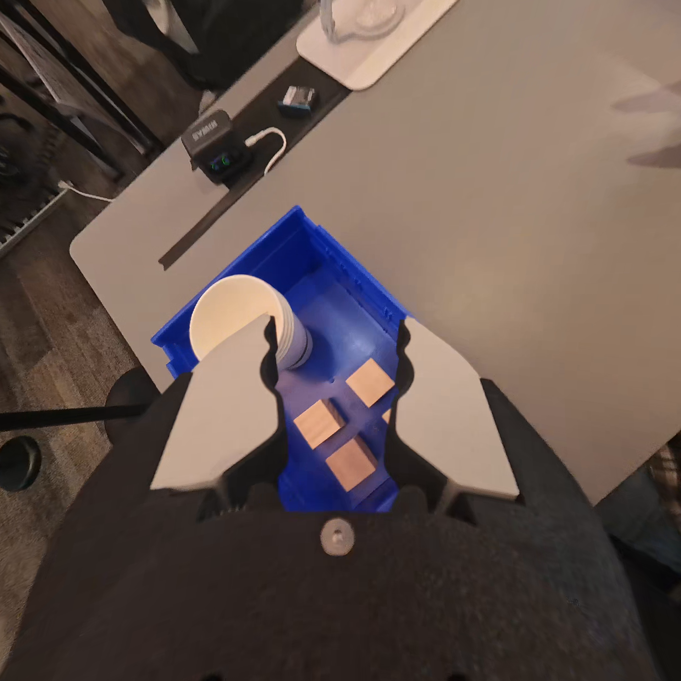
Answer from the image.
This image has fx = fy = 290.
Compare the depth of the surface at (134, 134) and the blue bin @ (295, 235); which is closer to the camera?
the blue bin @ (295, 235)
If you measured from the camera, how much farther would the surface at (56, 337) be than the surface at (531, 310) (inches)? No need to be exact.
about 43 in
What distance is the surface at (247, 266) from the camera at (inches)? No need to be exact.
about 12 in
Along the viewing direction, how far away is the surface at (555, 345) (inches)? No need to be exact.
about 13 in
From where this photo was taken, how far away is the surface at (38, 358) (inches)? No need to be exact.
about 56 in
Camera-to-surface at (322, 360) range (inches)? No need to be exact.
about 14 in
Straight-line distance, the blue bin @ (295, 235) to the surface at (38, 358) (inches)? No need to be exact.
about 73 in
